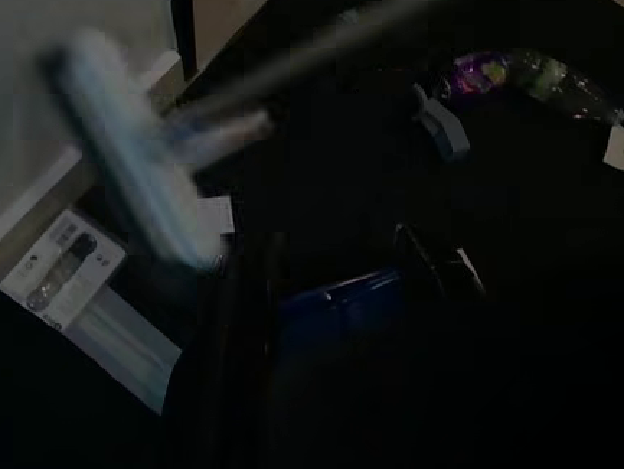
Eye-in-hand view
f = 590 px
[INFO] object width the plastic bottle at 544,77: 2 inches
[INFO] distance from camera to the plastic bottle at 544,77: 30 inches
